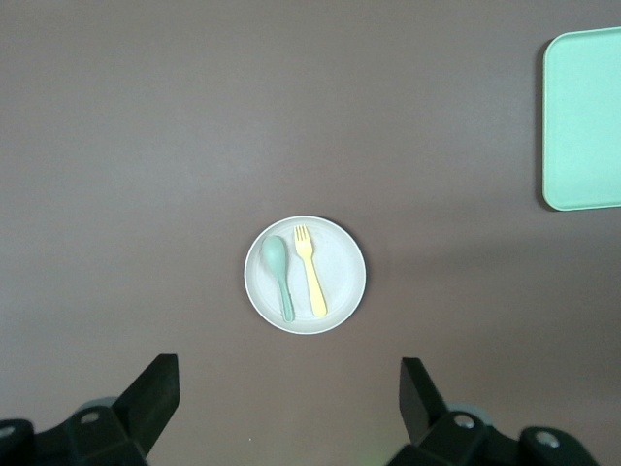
Point to the plate, then give the depth in inches.
=> column 344, row 280, 25 inches
If I drew a straight line from pixel column 77, row 116 to pixel column 72, row 15, how long would it be?
=> 6 inches
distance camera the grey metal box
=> no grey metal box in view
How far does pixel column 438, row 319 lie from the point of view of this shot?
=> 25 inches
Let me know whether the tray is farther from the camera than 11 inches. Yes or no?
=> yes
